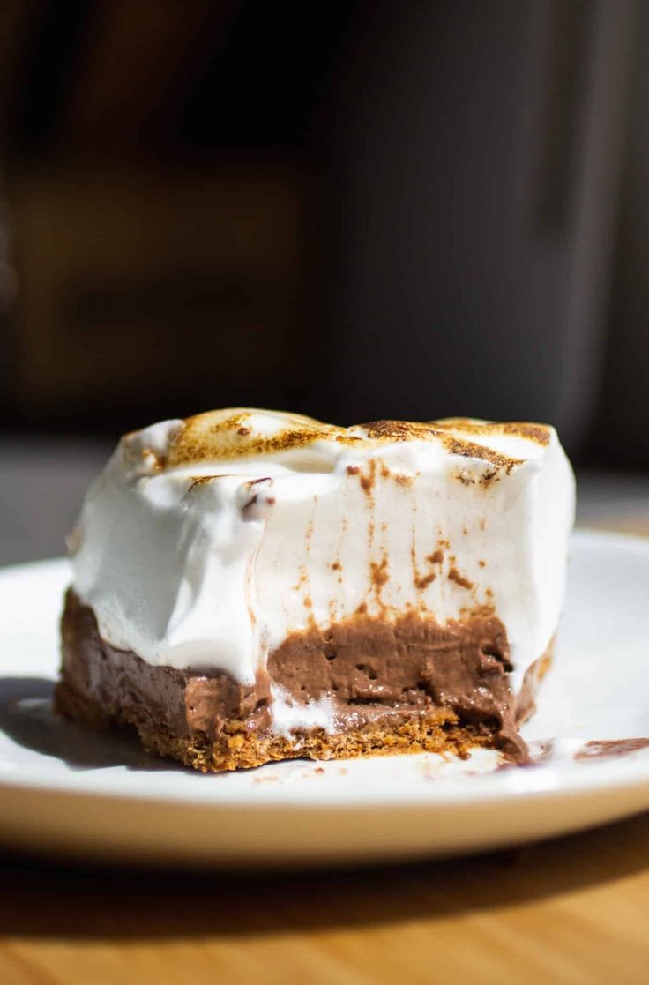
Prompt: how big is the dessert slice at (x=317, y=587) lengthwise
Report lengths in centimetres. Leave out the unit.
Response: 7.3

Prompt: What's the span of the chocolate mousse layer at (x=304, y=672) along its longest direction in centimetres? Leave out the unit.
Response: 7.0

